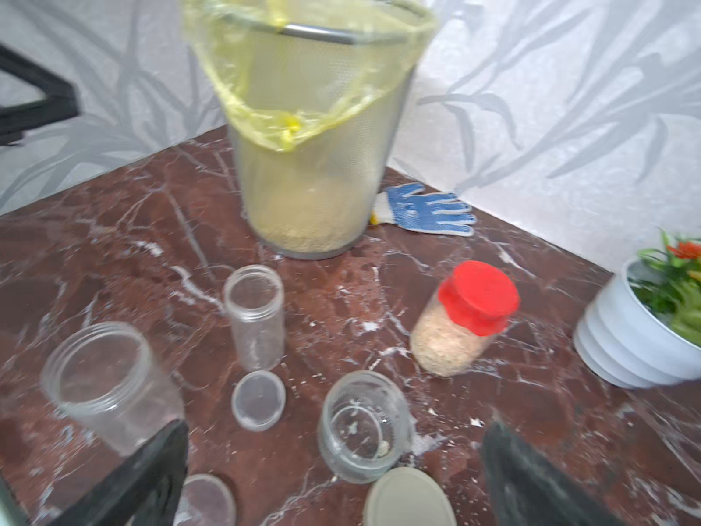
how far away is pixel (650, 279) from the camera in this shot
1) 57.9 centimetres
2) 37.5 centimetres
2)
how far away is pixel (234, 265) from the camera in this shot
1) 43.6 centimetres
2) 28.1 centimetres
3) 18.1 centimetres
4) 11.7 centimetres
1)
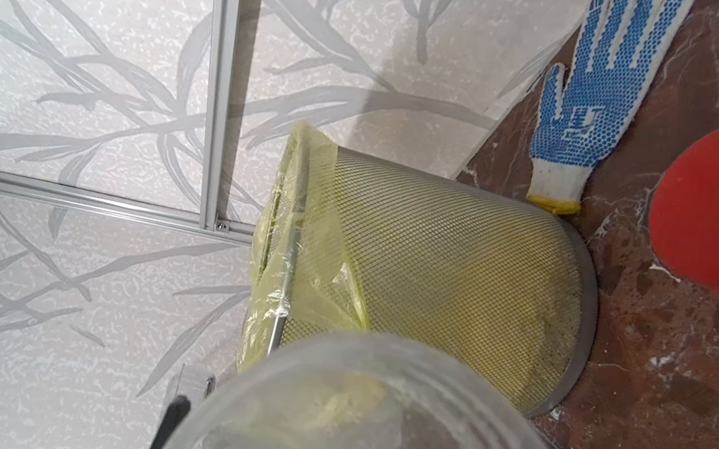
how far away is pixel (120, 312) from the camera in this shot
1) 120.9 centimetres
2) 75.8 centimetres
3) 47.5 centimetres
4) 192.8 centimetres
2)
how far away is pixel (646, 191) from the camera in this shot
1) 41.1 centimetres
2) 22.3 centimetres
1)
